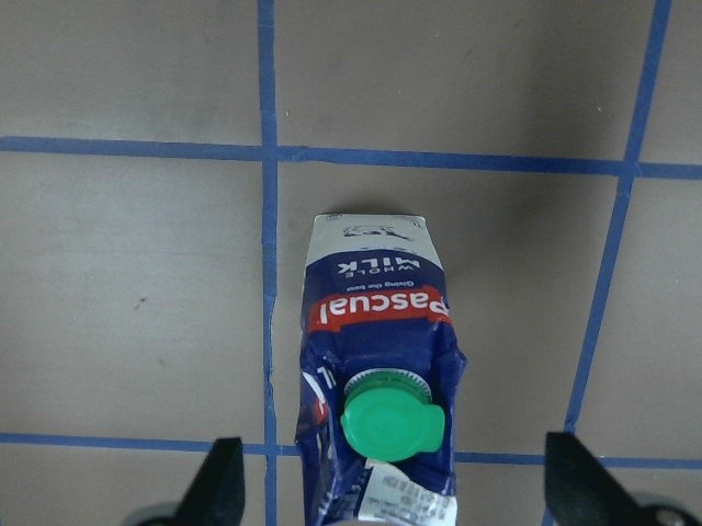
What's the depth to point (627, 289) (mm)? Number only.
367
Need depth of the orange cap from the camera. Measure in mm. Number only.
not in this picture
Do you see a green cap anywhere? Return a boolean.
true
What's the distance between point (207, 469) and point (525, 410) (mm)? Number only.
332
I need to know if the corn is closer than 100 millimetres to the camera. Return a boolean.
not found
